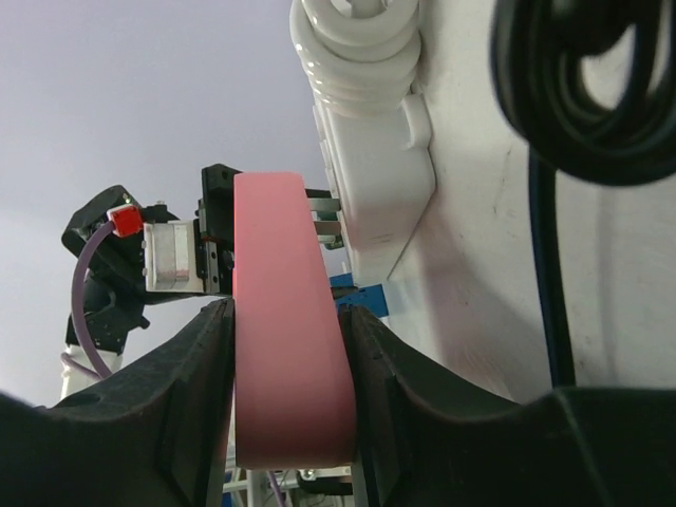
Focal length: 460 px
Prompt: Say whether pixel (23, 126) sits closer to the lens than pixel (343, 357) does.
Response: No.

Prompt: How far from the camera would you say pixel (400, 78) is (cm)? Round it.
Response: Around 14cm.

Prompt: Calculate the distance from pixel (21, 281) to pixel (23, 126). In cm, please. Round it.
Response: Around 30cm.

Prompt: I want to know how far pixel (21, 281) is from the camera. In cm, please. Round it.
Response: Around 83cm.

